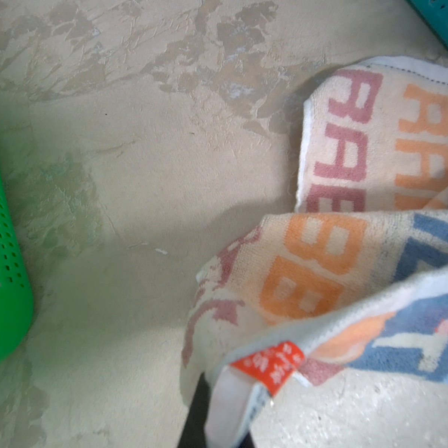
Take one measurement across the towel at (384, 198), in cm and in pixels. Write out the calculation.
Physical size ≈ 21.3 cm
Edge pixels: (384, 57), (384, 371)
Size in pixels = 371 - 57 = 314 px
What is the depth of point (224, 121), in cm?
20.7
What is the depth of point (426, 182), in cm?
18.7
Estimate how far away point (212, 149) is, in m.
0.203
